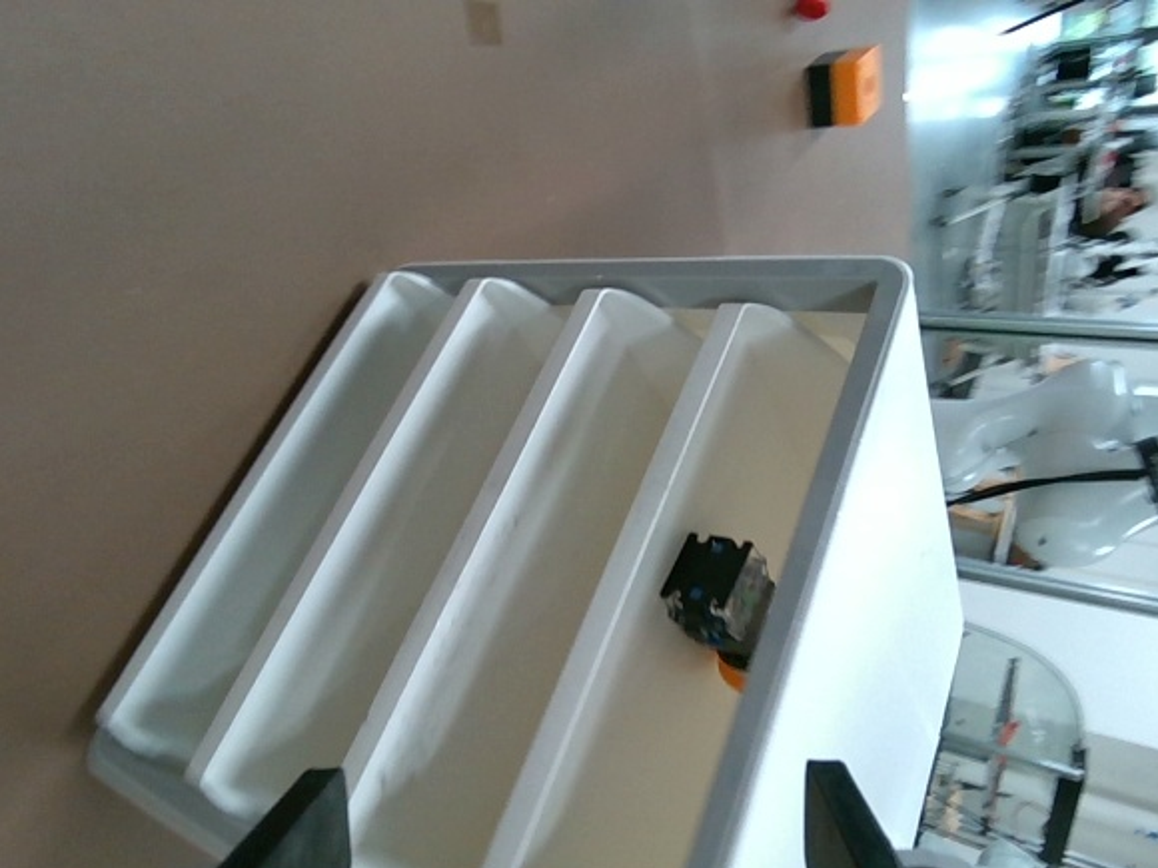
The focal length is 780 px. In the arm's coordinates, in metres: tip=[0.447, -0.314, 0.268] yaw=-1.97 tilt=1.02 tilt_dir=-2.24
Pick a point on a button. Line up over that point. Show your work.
Button: pixel (715, 597)
Spot straight below the gripper: (29, 539)
Error right in the image ≈ 0.139 m
Error up in the image ≈ -0.025 m
Image right, in the arm's axes = (cos(yaw), sin(yaw)) = (cos(-1.97), sin(-1.97)) = (-0.389, -0.921)
Image up, in the arm's axes = (-sin(yaw), cos(yaw)) = (0.921, -0.389)
Move = error right × image right + error up × image up = 0.139 × (-0.389, -0.921) + (-0.025) × (0.921, -0.389) = (-0.077, -0.118) m
Goal = tip + move = (0.447, -0.314) + (-0.077, -0.118) = (0.370, -0.432) m
Distance to move = √((-0.077)² + (-0.118)²) = 0.141 m
Lined up already (within 0.02 m)? 0.141 ≥ 0.02, so no
